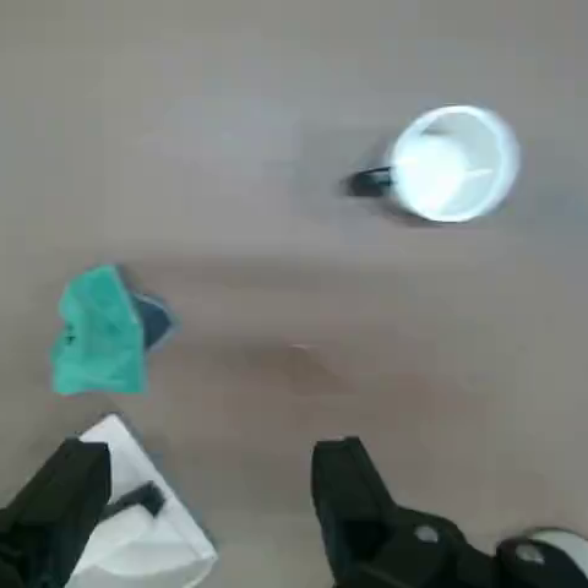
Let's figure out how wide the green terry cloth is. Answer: Somewhere near 8.8 cm.
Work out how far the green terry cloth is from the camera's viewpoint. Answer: Roughly 51.4 cm from the viewpoint.
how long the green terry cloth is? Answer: Roughly 13.6 cm at its longest.
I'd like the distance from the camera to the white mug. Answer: Looks like 45.9 cm.
